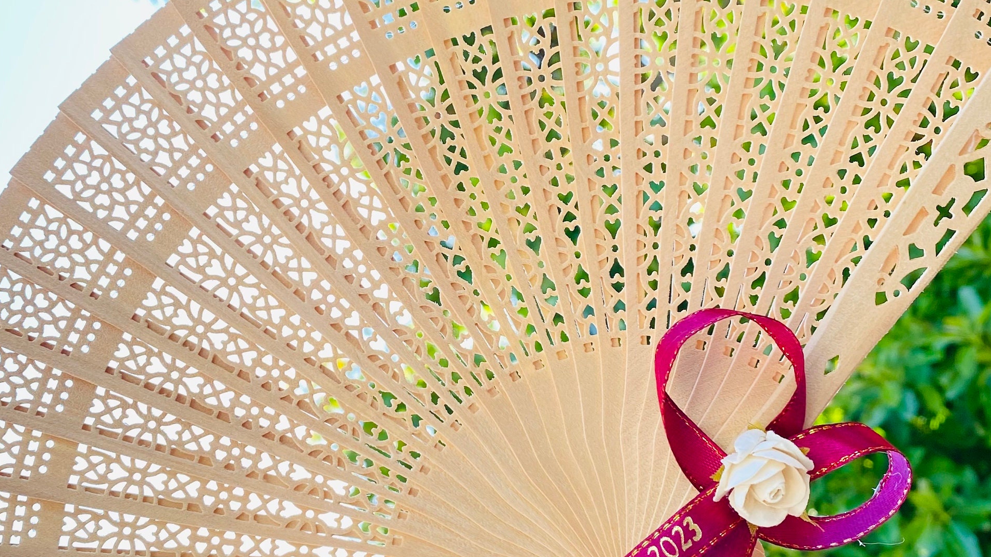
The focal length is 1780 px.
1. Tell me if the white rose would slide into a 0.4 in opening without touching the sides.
no
